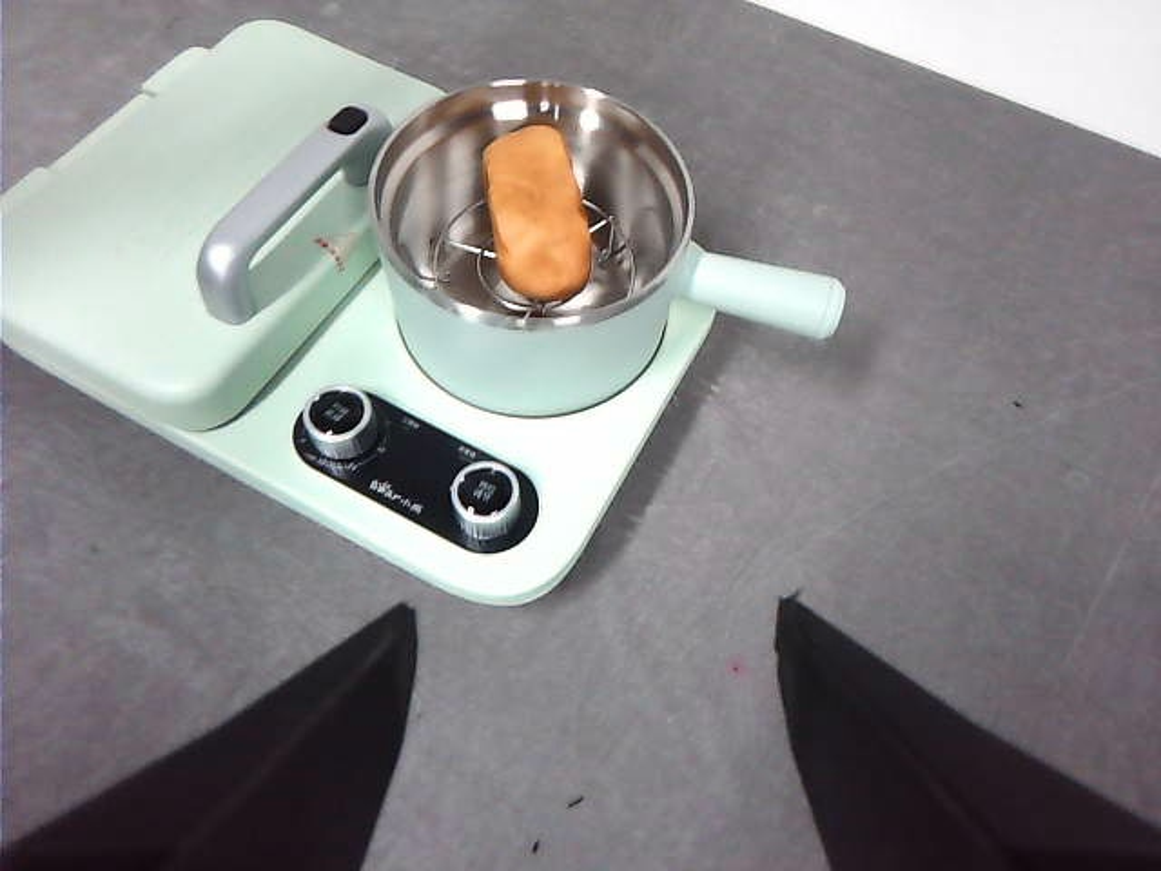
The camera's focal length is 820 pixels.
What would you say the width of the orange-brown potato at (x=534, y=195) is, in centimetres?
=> 4.3 cm
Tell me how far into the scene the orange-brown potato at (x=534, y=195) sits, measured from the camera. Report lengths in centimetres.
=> 39.3 cm
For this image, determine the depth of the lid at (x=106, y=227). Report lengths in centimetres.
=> 42.9 cm
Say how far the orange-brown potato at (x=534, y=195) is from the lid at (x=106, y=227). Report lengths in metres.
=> 0.228 m
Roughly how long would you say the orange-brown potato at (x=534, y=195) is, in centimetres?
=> 9.0 cm
